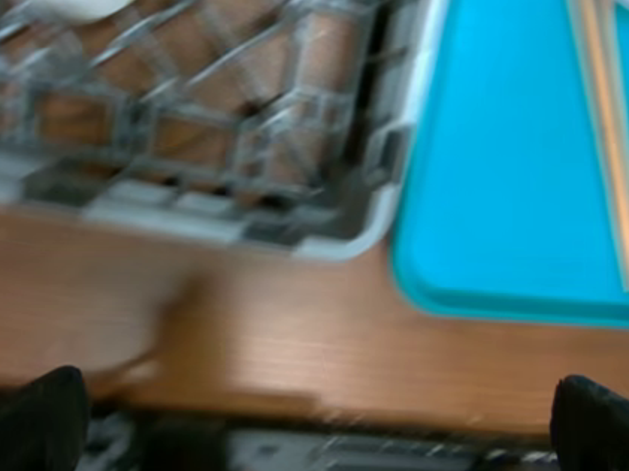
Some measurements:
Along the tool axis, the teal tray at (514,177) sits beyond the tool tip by 25.8 centimetres.
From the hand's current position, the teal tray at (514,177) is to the right.
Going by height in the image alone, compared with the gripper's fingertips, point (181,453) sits lower.
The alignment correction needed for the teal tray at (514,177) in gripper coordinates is 13.9 centimetres right and 5.2 centimetres down.
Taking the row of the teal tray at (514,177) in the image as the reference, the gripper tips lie below it.
